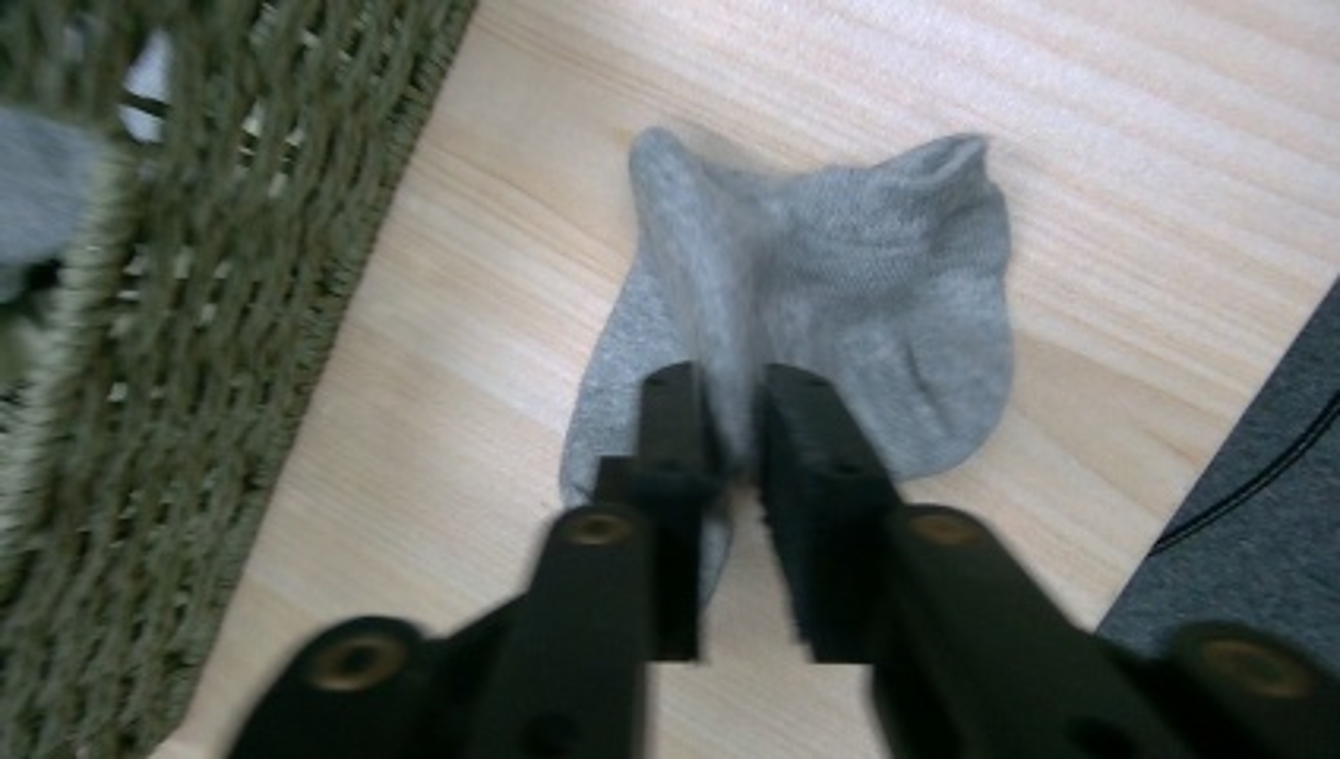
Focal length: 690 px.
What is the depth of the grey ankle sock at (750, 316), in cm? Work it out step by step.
Real size ≈ 8.1 cm
Opposite edges: (611, 316), (1006, 316)
Apparent size = 1006 − 611 = 395 px
Depth = focal length × real size ÷ apparent size = 690 × 8.1 ÷ 395 = 14.1 cm
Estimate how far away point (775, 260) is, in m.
0.132
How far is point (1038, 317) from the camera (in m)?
0.142
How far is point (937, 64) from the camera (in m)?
0.142
